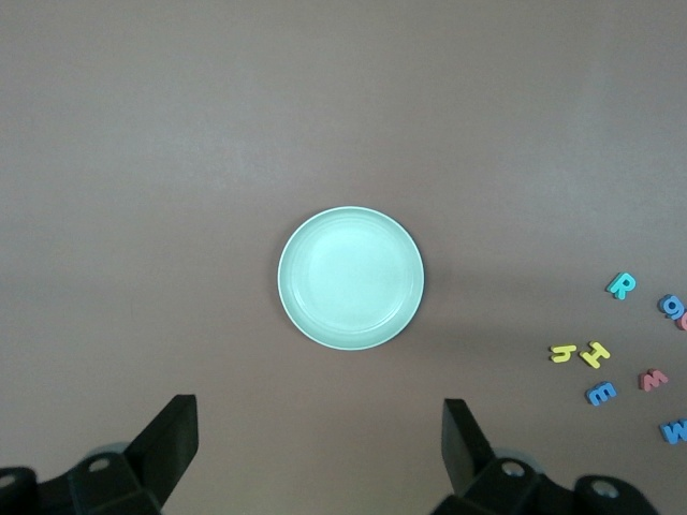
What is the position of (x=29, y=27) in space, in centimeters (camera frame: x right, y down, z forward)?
(-42.2, -31.3, 55.2)

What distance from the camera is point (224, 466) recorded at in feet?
2.075

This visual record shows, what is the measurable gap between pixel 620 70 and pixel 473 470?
0.638m

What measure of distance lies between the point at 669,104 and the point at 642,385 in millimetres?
401

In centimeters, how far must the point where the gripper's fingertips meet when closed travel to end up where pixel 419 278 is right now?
42.4

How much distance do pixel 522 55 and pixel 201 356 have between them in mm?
616

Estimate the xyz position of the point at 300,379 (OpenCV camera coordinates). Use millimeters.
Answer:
(-69, 173, 615)

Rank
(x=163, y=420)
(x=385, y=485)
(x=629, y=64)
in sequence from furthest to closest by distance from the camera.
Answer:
(x=385, y=485) → (x=629, y=64) → (x=163, y=420)

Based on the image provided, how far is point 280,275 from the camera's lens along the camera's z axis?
57.0 cm

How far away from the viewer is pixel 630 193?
57.8cm

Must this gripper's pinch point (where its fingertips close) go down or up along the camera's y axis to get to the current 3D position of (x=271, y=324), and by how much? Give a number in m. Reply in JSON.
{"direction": "down", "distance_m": 0.028}

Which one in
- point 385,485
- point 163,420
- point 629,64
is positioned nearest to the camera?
point 163,420

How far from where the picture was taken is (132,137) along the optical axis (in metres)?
0.570

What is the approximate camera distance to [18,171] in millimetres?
576

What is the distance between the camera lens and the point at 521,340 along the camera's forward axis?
60.6cm

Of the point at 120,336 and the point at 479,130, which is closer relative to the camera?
the point at 479,130

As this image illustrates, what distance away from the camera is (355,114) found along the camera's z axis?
566 mm

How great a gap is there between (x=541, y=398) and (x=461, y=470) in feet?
1.875

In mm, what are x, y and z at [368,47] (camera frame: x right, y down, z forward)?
(29, -287, 554)

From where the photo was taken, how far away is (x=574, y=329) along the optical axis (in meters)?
0.604

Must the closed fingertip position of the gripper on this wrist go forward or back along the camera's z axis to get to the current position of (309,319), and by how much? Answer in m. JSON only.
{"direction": "forward", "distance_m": 0.430}

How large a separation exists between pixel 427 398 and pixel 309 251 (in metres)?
0.280

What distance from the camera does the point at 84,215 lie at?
0.584 meters

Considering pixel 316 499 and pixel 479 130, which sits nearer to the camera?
pixel 479 130

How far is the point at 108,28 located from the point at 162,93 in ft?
0.355

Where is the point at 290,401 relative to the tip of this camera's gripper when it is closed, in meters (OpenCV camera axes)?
(-0.074, 0.146, 0.455)

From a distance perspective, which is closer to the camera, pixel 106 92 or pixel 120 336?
pixel 106 92
